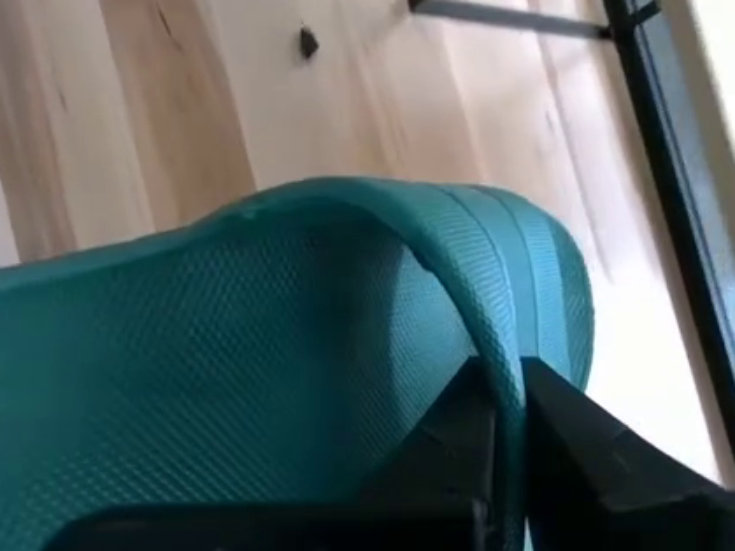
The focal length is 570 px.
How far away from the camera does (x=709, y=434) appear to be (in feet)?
1.310

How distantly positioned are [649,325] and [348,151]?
0.256 m

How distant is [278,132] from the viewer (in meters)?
0.271

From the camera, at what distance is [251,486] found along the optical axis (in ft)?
0.397

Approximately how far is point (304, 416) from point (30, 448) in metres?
0.049

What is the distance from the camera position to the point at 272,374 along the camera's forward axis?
122mm

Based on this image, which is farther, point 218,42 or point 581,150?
point 581,150

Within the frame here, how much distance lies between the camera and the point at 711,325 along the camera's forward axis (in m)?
0.407

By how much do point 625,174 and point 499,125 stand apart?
0.130 metres

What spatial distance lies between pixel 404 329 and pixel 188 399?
4.7 centimetres

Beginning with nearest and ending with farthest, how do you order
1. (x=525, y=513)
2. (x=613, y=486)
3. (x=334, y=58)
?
(x=613, y=486), (x=525, y=513), (x=334, y=58)

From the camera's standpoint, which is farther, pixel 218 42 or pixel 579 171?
pixel 579 171

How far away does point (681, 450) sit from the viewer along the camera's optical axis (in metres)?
0.379

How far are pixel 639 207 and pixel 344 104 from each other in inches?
9.89

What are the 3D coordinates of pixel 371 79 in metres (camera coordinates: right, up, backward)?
(0.003, 0.103, -0.304)

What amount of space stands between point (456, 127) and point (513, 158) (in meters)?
0.045

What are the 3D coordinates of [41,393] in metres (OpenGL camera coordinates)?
(-0.058, -0.022, -0.112)

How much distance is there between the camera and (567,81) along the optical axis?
1.295 ft

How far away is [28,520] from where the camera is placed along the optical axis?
0.362 ft

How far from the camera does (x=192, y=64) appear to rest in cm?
25.8

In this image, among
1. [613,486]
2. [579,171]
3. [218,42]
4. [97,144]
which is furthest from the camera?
[579,171]

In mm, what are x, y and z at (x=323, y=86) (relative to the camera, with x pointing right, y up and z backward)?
(-20, 94, -289)

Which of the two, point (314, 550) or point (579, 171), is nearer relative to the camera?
point (314, 550)
